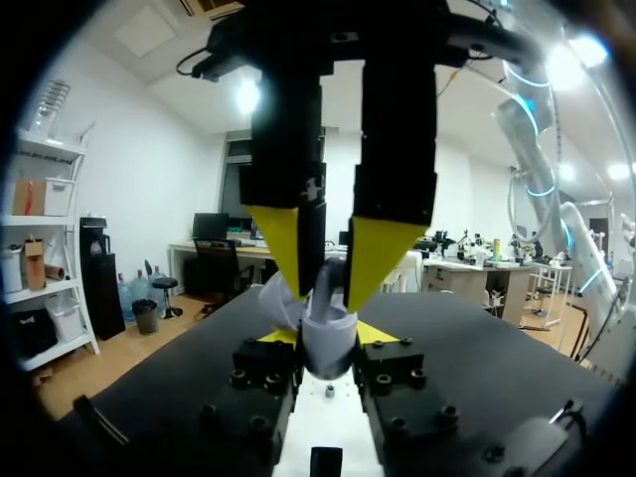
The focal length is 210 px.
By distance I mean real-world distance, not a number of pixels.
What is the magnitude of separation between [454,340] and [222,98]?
2841mm

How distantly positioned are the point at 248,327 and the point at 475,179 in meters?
3.57

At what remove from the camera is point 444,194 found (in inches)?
104.46

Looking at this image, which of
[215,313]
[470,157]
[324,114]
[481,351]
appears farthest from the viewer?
[470,157]

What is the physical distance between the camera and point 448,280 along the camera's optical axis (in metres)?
1.37

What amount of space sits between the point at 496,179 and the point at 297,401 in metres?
4.00

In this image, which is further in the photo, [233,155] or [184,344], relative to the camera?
[233,155]

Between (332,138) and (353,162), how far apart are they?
1.578 feet

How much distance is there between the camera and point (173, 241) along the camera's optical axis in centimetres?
219.1

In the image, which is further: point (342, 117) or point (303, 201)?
point (342, 117)

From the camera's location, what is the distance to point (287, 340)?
0.08 m

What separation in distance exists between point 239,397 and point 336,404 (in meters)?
0.17

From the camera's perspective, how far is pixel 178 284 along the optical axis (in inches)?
90.10

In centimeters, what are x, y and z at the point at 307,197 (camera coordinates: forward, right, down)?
(6.5, -0.6, -1.4)

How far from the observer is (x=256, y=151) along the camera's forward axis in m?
0.06

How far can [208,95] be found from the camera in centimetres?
169.3

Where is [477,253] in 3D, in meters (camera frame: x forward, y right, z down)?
(1.444, 1.272, 0.092)

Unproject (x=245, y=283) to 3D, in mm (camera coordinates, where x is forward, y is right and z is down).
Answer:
(1868, -779, 388)

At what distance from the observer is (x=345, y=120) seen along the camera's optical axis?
2510 mm

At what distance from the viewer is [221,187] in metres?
2.95

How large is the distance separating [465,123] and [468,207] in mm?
1259

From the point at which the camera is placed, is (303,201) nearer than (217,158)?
Yes

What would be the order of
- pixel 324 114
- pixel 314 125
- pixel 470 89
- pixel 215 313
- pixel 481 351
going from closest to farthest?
pixel 314 125 < pixel 481 351 < pixel 215 313 < pixel 470 89 < pixel 324 114
